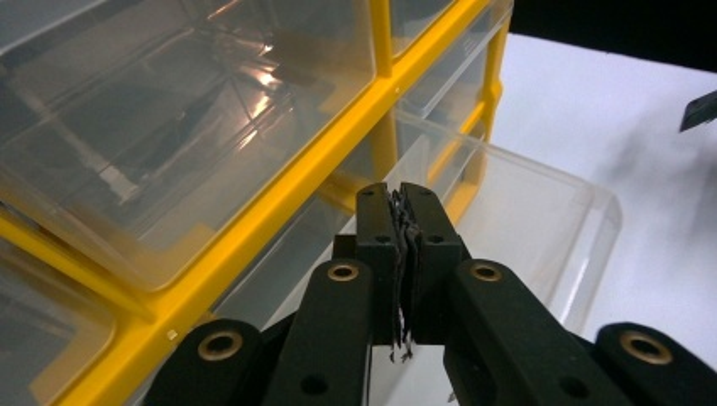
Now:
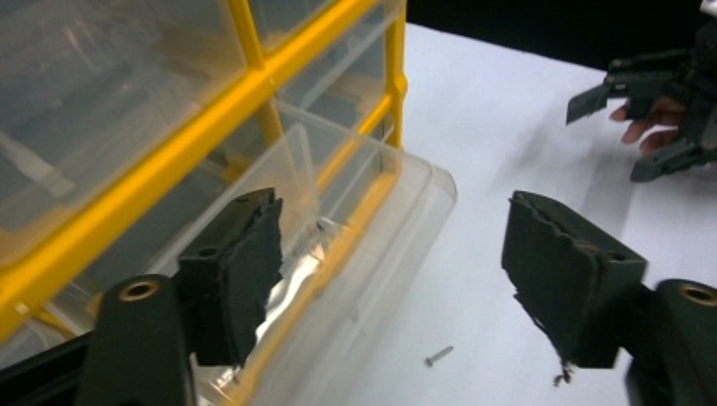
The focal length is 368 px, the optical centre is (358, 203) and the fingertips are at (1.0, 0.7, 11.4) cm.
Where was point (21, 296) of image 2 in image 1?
[173, 320]
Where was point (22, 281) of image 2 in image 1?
[174, 304]
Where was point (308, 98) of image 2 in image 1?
[428, 108]
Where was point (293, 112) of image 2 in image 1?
[416, 122]
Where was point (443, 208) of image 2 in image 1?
[607, 235]
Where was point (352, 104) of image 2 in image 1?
[443, 111]
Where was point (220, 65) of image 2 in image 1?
[344, 73]
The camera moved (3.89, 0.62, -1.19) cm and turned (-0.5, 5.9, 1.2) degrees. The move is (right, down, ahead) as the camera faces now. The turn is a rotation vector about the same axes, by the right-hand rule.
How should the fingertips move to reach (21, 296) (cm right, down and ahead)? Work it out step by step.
Same point in image 1: (173, 320)
Lens distortion: small
With the camera's turn undone = (173, 320) rotated by (0.5, -5.9, -1.2) degrees = (126, 328)
Parallax in x = 126 - 21 = 105 px
Pixels from centre = 126 - 358 = -232 px
Depth = (focal length * move right - pixels from centre * move ahead) / parallax = (368 * 3.89 - (-232) * (-1.19)) / 105 = (1431.52 - 276.08) / 105 = 1155.44 / 105 = 11.0 cm
Right of the camera = (x - centre x) * depth / focal length = (21 - 358) * 11.0 / 368 = -10.1 cm
Down from the camera = (y - centre y) * depth / focal length = (296 - 203) * 11.0 / 368 = 2.8 cm
Offset = (right, down, depth) - fingertips = (-10.1, 2.8, 11.0) - (1.0, 0.7, 11.4) = (-11.1, 2.1, -0.4) cm
Would the fingertips close on that exact spot? no
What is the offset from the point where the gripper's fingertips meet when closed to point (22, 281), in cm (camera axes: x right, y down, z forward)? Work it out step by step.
Same point in image 1: (174, 304)
Lens distortion: small
With the camera's turn undone = (174, 304) rotated by (0.5, -5.9, -1.2) degrees = (127, 311)
Parallax in x = 127 - 22 = 105 px
Pixels from centre = 127 - 358 = -231 px
Depth = (focal length * move right - pixels from centre * move ahead) / parallax = (368 * 3.89 - (-231) * (-1.19)) / 105 = (1431.52 - 274.89) / 105 = 1156.63 / 105 = 11.0 cm
Right of the camera = (x - centre x) * depth / focal length = (22 - 358) * 11.0 / 368 = -10.0 cm
Down from the camera = (y - centre y) * depth / focal length = (281 - 203) * 11.0 / 368 = 2.3 cm
Offset = (right, down, depth) - fingertips = (-10.0, 2.3, 11.0) - (1.0, 0.7, 11.4) = (-11.0, 1.6, -0.4) cm
Would the fingertips close on that exact spot? no
